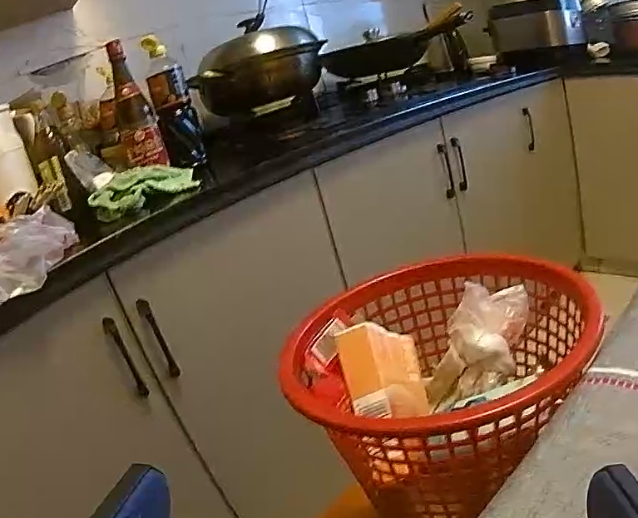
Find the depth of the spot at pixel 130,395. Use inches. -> 26.7
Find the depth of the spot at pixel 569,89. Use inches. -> 59.5
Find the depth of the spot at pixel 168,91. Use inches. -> 35.7
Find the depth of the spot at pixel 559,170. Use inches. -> 60.2
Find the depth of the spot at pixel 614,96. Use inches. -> 55.2
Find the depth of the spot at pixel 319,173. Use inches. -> 34.6
